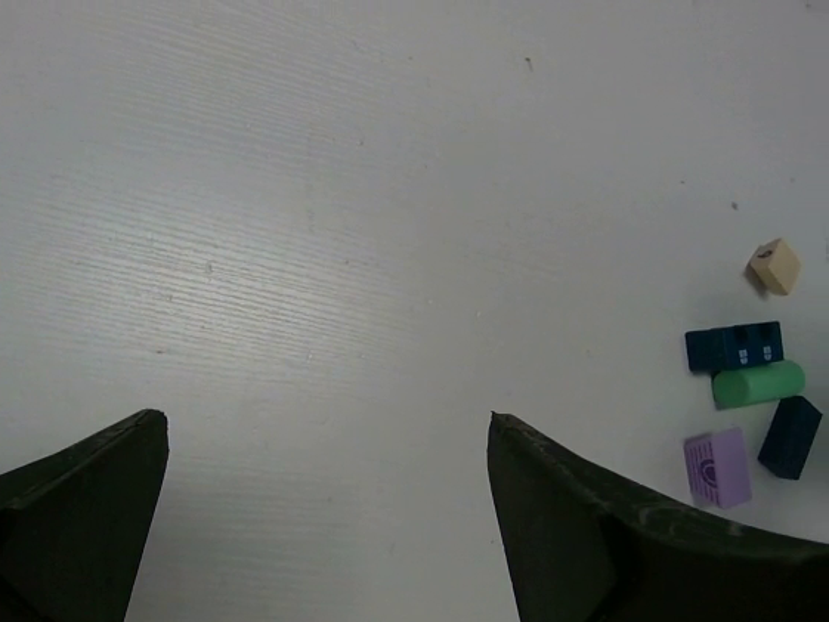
Does a rightward nudge carry the mint green cylinder near (755, 384) toward the centre or away from the centre of the image?
Answer: away from the centre
Would a gripper entering from the right border of the photo reach the lilac block near (715, 457) sooner than one entering from the left border?
Answer: yes
Hooking the lilac block near (715, 457) and towing it rightward across the picture would take it which way, away from the centre or toward the centre?
Answer: away from the centre
